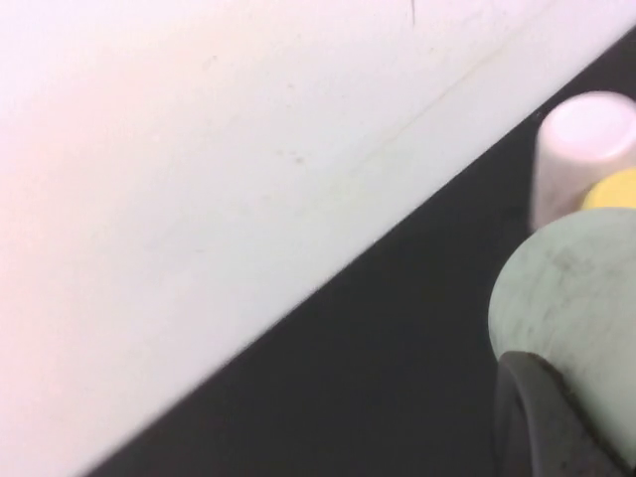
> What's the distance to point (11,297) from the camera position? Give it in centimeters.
roughly 44.3 cm
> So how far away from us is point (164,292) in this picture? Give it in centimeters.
roughly 50.8 cm
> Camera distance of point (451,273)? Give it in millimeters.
roughly 541 mm
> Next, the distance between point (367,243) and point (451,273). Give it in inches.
roughly 3.8 in
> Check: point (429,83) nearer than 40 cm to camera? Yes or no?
no
